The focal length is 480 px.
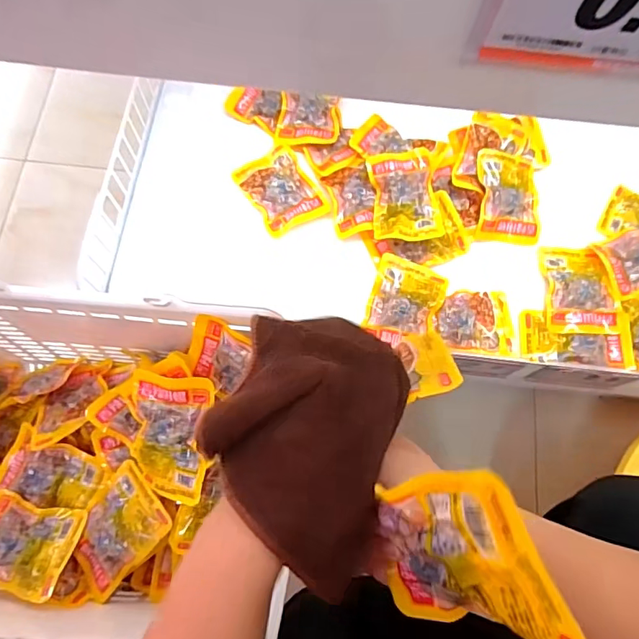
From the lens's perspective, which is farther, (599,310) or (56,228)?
(56,228)

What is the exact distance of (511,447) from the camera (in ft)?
2.074

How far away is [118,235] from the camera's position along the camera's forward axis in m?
0.571

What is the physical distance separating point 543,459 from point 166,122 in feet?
2.170

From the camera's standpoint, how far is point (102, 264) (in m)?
0.543

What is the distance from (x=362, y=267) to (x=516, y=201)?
0.686 feet

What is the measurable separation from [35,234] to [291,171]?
15.20 inches

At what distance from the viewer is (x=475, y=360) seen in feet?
1.658

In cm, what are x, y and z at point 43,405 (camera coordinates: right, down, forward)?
(-31.3, 9.7, 54.4)

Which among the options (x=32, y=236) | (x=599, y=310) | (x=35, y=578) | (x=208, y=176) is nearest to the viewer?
(x=35, y=578)

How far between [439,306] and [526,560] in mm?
391

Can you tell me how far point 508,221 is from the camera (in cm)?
58.4

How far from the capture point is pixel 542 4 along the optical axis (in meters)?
0.180

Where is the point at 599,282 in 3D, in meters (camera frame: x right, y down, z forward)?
(0.330, -0.044, 0.566)

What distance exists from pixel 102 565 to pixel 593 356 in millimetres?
557

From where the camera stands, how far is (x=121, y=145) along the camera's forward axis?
21.93 inches

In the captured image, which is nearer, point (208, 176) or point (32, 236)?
point (208, 176)

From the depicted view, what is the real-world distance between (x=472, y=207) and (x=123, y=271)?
0.434 m

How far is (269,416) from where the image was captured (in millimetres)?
235

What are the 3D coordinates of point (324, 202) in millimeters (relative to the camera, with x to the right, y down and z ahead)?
(6, -145, 591)

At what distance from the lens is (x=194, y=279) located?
57.7 cm

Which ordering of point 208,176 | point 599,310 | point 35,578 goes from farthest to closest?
point 208,176 > point 599,310 > point 35,578

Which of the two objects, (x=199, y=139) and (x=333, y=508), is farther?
(x=199, y=139)
